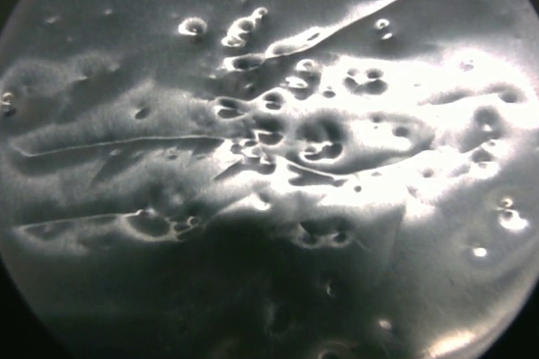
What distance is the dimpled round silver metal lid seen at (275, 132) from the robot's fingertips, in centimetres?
9.4 cm.
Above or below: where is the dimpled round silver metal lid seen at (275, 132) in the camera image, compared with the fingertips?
Above.
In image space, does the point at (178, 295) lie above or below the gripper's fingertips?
Below.
